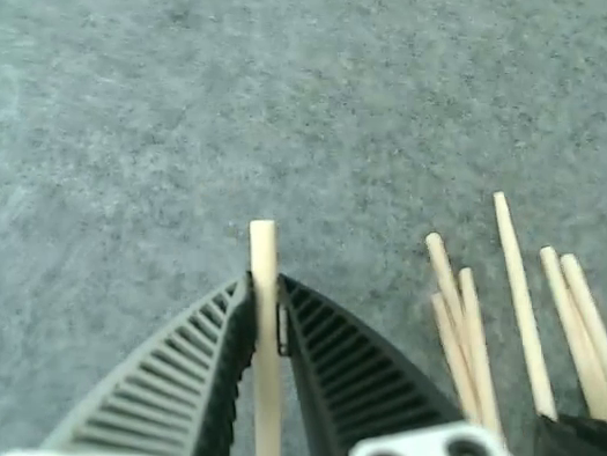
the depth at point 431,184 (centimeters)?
21.7 cm
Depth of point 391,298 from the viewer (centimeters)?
19.7 cm
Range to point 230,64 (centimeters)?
21.3 cm
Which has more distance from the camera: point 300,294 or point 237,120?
point 237,120
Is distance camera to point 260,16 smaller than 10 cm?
no
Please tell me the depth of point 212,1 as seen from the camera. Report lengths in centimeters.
21.9 cm
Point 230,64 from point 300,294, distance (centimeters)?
12.4 cm
